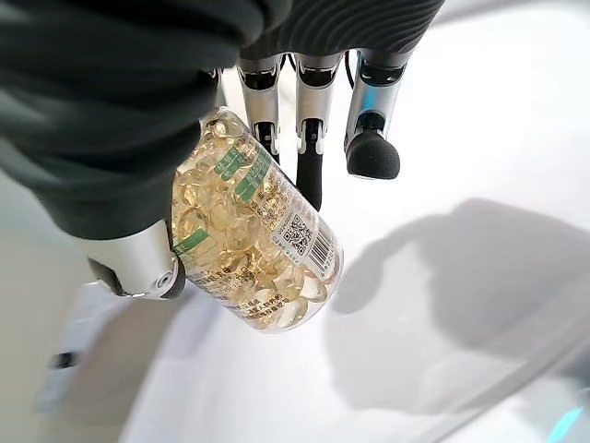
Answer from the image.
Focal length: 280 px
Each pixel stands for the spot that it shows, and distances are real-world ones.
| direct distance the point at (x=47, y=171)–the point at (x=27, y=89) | 0.012 m |
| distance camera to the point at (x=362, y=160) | 0.105 m |
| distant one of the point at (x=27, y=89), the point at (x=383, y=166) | The point at (x=383, y=166) |
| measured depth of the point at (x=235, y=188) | 0.090 m |
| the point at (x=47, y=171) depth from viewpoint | 0.043 m |
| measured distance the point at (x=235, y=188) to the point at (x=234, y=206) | 0.006 m |
